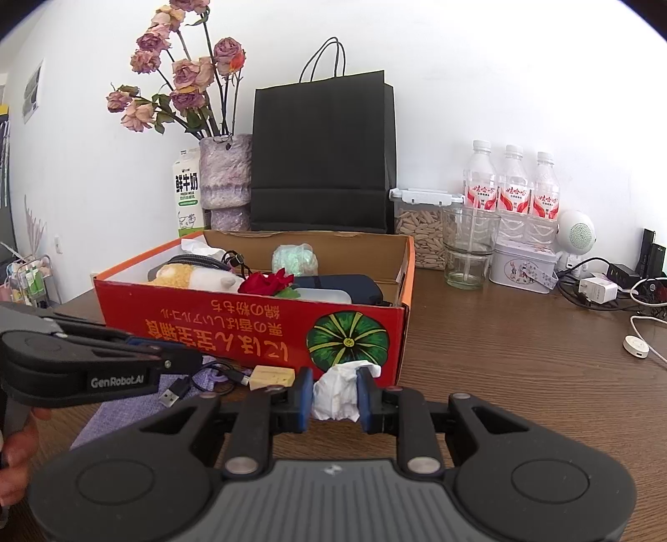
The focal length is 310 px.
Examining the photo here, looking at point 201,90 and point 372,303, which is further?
point 201,90

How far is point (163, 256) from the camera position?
38.1cm

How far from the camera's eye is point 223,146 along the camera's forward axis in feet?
1.683

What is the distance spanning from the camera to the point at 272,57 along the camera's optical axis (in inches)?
20.46

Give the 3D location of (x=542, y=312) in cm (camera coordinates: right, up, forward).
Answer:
(27.8, -1.5, 34.8)

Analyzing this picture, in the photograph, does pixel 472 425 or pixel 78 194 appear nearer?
pixel 472 425

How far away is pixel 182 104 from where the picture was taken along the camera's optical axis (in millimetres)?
427

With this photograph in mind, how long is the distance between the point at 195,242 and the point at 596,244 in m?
0.729

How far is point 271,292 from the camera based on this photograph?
273 mm

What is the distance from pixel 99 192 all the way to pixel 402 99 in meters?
1.074

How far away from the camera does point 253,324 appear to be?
23.0cm

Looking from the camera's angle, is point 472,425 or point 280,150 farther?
point 280,150

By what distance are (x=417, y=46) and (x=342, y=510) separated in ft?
2.207

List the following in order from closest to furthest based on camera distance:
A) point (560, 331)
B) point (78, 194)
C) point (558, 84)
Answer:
point (560, 331), point (558, 84), point (78, 194)

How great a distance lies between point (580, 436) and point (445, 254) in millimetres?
322

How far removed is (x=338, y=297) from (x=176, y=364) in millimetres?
159

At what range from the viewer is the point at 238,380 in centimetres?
23.0

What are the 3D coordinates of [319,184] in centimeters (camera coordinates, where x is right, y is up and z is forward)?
(-2.6, 19.8, 49.9)

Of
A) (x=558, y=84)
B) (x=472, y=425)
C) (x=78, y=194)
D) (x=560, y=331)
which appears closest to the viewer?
(x=472, y=425)

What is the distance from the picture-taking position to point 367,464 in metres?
0.057

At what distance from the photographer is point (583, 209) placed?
17.37 inches

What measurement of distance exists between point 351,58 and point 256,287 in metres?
0.525

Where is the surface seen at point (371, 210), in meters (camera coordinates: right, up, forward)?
(0.059, 0.146, 0.482)
